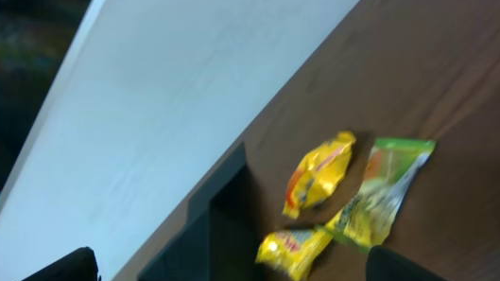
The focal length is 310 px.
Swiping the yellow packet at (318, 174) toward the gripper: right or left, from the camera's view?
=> left
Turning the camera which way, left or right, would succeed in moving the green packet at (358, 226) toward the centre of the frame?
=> right
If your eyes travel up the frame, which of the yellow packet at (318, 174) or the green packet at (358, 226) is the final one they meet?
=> the yellow packet
